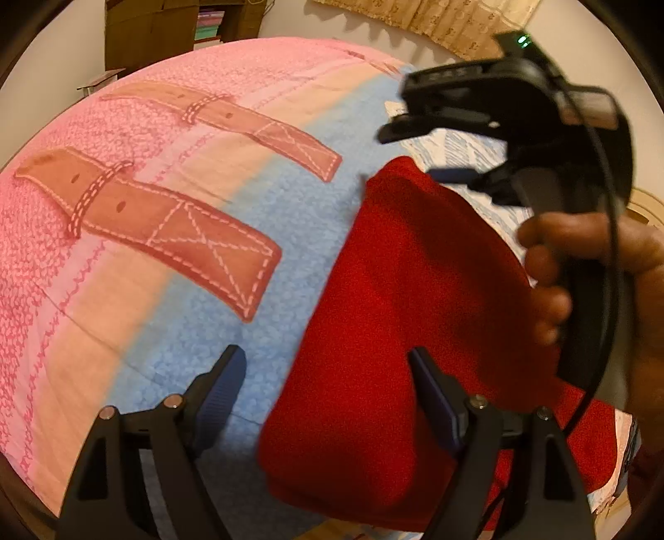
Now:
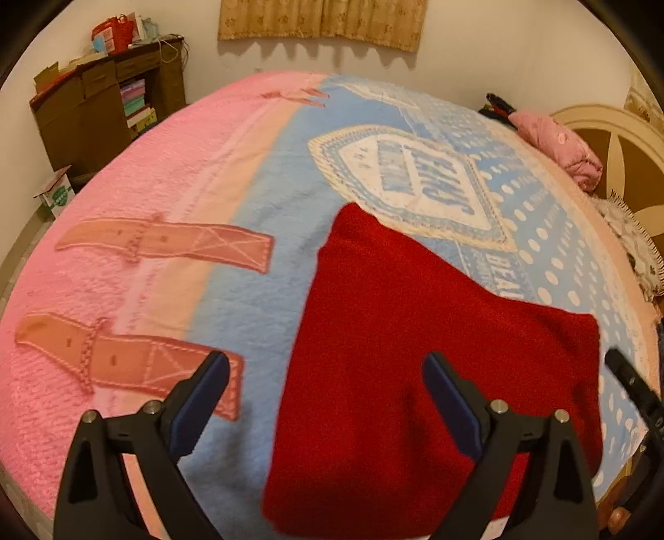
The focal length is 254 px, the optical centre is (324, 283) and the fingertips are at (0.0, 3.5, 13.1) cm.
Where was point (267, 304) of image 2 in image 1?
[322, 209]
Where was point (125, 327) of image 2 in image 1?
[152, 176]
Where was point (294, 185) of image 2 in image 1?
[368, 126]
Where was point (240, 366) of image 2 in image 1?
[274, 257]
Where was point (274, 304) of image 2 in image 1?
[330, 212]
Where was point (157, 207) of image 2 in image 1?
[228, 90]
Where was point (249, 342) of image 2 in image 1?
[293, 237]
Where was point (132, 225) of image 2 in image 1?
[197, 94]
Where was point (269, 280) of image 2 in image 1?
[329, 189]
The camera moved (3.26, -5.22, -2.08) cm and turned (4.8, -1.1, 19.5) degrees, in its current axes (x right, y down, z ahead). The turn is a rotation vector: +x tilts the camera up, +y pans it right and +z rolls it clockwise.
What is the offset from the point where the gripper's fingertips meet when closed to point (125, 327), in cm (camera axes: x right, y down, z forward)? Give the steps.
In image 1: (152, 176)
Lens distortion: too large to triangulate
Depth: about 15.4 cm
Right of the camera: about -15.8 cm
Down from the camera: about 3.5 cm
Offset = (right, down, depth) - fingertips = (-15.8, 3.5, 15.4) - (0.0, 3.5, 13.1) = (-15.8, 0.0, 2.3) cm
Between the fingers? no
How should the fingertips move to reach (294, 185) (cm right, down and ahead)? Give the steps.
In image 1: (368, 126)
Lens distortion: too large to triangulate
Depth: about 29.4 cm
Right of the camera: about -3.7 cm
Down from the camera: about -12.0 cm
Offset = (right, down, depth) - fingertips = (-3.7, -12.0, 29.4) - (0.0, 3.5, 13.1) = (-3.7, -15.5, 16.3) cm
Between the fingers? no
